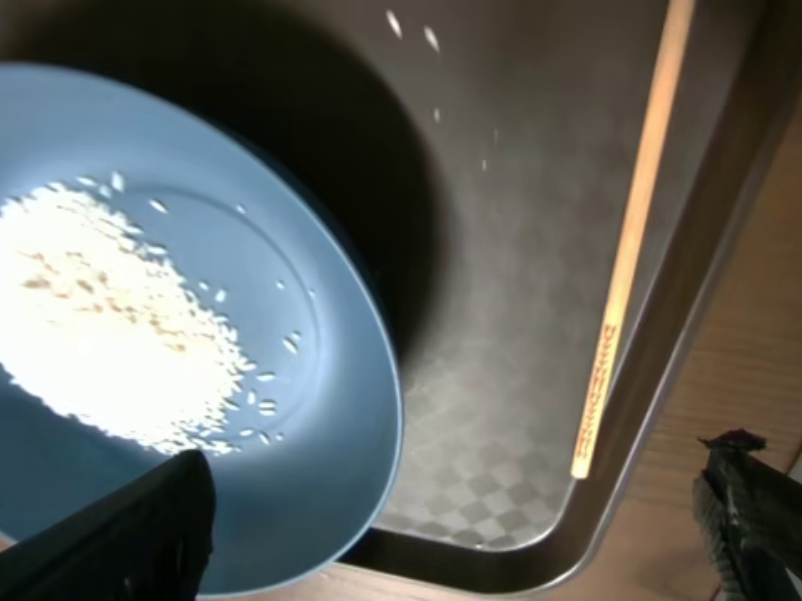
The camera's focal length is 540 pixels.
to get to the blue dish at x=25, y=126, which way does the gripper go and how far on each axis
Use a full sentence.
Getting the fingertips onto the blue dish requires moving 134 millimeters to the left, 50 millimeters up and 105 millimeters forward.
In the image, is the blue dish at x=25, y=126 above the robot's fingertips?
Yes.
